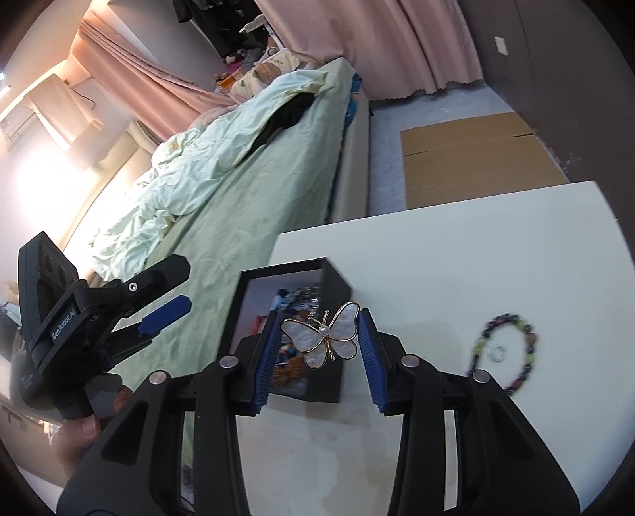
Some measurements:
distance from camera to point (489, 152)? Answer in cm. ~77 cm.
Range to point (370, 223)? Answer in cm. ~28 cm.
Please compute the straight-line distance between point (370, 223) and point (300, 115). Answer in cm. ~56 cm.
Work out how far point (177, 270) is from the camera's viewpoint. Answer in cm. ~13 cm.
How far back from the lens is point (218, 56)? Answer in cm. ~176 cm.
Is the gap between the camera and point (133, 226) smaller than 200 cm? Yes.
